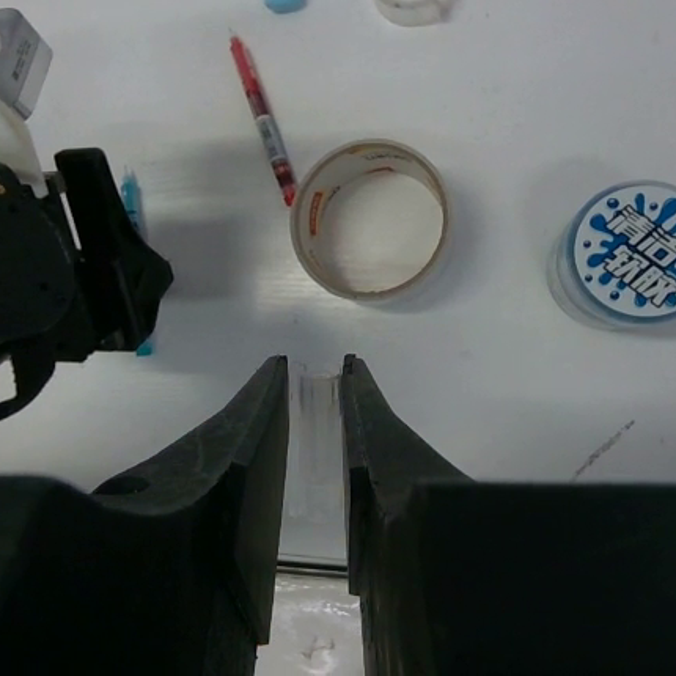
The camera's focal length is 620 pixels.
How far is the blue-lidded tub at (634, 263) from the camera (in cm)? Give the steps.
True size ≈ 6.2 cm
Edge pixels: (623, 183), (645, 325)
Apparent size = √((645 - 623)² + (325 - 183)²) = 144 px
Distance = focal length · true size / apparent size = 620 · 6.2 / 144 = 26.7 cm
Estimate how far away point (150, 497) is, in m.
0.068
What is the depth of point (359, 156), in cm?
33.2
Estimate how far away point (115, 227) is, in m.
0.290
